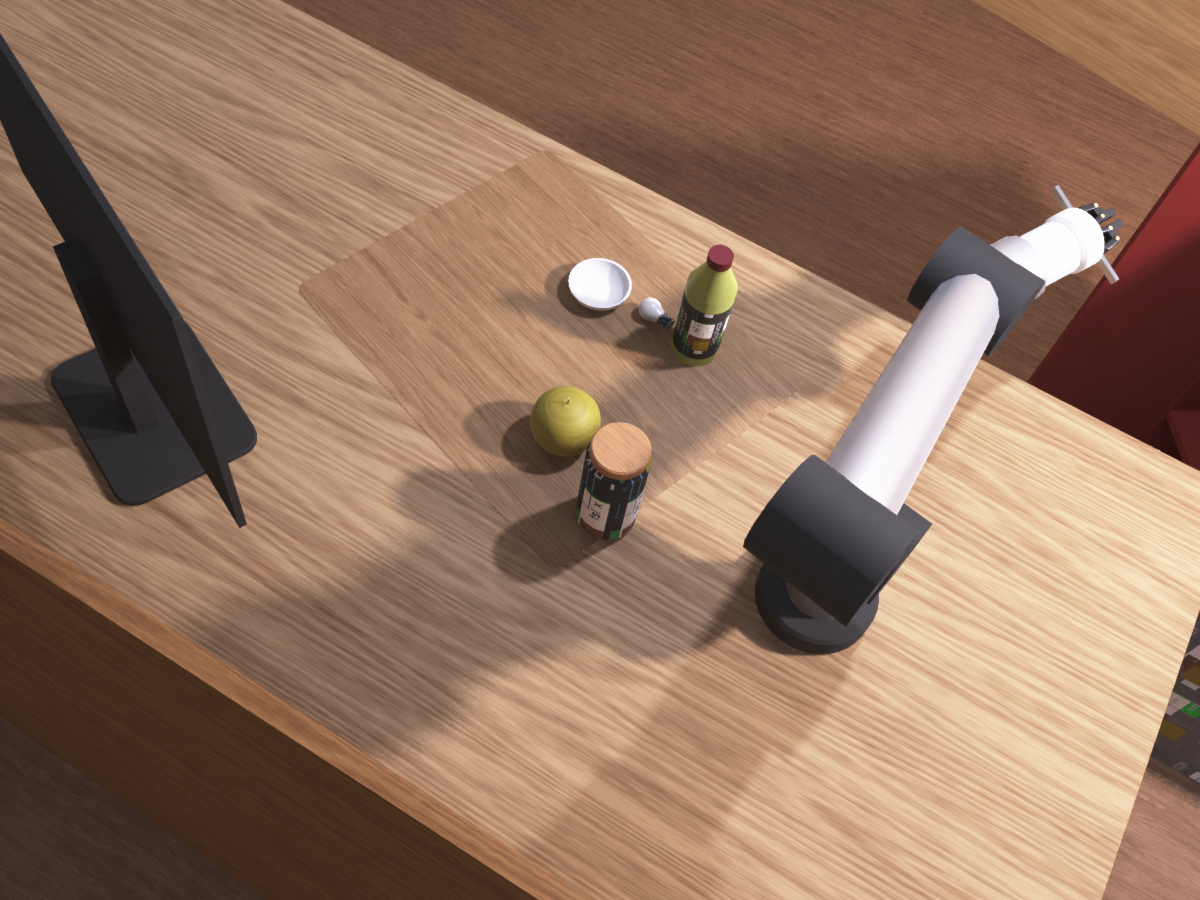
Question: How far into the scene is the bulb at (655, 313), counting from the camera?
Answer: Somewhere near 5.0 ft.

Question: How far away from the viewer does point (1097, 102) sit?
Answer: It's roughly 10.7 ft from the lens.

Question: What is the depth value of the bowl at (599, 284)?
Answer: The bowl at (599, 284) sits about 5.2 ft away.

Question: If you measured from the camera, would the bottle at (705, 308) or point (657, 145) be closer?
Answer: The bottle at (705, 308) is closer.

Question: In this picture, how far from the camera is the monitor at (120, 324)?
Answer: The depth is 4.1 ft.

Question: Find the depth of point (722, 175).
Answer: Roughly 9.7 ft.

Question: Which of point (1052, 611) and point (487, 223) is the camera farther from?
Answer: I'd go with point (487, 223).

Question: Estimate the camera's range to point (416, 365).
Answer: Estimated at 4.9 ft.

